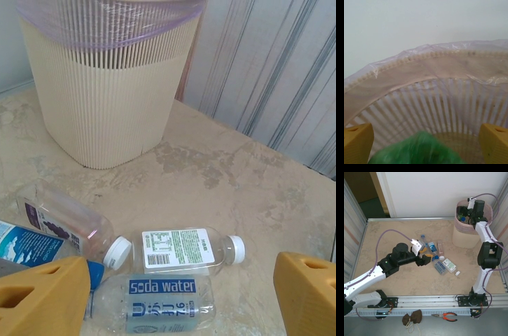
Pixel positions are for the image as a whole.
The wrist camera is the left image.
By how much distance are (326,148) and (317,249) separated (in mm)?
290

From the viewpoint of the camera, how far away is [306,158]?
67.7 centimetres

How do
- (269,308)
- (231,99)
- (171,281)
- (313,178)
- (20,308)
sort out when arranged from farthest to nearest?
(231,99)
(313,178)
(269,308)
(171,281)
(20,308)

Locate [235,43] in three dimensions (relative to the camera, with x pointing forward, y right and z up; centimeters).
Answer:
(62.9, 15.7, 29.1)

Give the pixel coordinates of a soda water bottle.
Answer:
(163,301)

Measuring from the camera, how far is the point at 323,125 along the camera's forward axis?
616 mm

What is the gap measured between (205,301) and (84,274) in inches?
9.73

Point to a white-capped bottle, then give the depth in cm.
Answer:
(187, 249), 36.5 cm

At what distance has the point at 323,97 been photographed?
0.585 m

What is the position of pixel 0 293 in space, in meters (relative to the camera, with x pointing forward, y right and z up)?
(0.072, -0.044, -0.033)

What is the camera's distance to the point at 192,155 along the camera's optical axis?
1.860 ft

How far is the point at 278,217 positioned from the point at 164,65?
329mm

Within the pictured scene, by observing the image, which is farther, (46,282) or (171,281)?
(171,281)

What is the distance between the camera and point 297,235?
469 mm

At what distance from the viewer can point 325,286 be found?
6.6cm

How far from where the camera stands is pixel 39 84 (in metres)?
0.459

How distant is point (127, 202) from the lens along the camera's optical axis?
1.489 feet

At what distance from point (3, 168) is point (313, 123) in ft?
2.113

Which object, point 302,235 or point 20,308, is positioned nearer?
point 20,308
